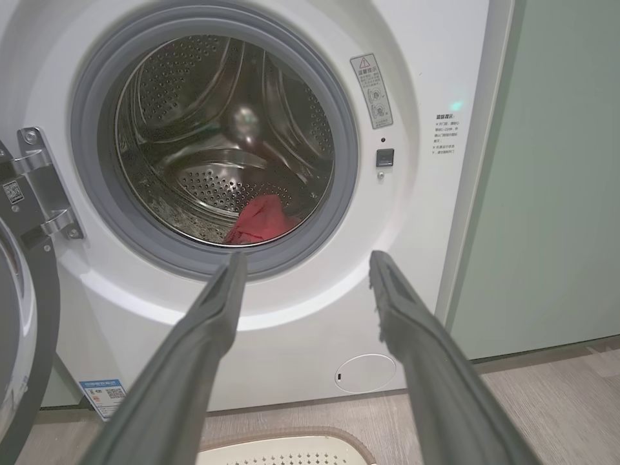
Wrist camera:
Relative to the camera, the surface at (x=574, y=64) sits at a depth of 13.9 inches.
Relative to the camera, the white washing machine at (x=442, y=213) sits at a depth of 17.0 inches.
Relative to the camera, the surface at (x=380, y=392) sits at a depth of 26.2 inches.
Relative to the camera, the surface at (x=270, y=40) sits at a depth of 12.7 inches.
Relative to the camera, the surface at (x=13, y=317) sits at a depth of 10.4 inches.
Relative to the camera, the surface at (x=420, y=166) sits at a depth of 15.4 inches.
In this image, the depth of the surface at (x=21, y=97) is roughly 12.8 inches.
